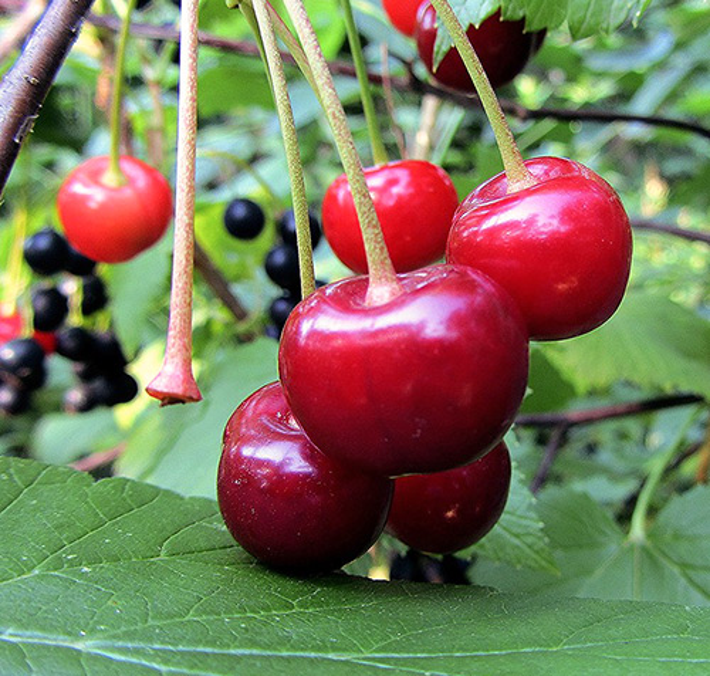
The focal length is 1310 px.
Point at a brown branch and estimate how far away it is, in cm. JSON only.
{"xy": [605, 412], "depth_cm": 30.3}
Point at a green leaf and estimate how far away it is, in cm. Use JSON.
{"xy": [519, 534], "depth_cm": 21.7}
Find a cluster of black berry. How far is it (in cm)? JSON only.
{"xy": [276, 257], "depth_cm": 29.6}
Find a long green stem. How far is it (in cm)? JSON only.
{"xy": [655, 483], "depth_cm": 28.9}
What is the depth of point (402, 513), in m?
0.192
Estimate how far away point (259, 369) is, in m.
0.281
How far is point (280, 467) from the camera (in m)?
0.177
